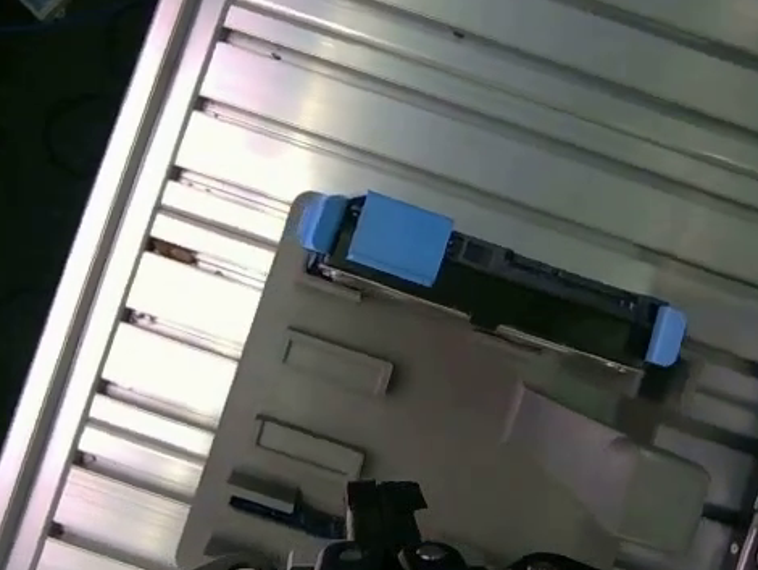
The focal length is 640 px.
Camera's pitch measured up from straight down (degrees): 4
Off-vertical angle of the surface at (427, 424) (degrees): 88
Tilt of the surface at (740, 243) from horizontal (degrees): 0
